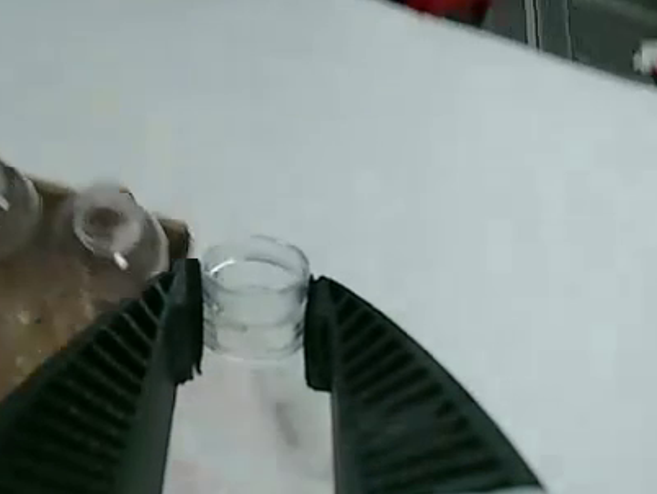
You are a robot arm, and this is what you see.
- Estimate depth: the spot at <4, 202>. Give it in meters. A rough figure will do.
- 0.24 meters
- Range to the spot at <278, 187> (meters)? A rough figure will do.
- 0.38 meters
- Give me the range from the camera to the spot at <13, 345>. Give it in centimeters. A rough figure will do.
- 30 centimeters
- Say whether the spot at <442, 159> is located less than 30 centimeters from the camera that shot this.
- No
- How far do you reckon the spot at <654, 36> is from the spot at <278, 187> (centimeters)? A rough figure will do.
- 151 centimeters
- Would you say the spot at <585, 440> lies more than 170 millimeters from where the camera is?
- Yes
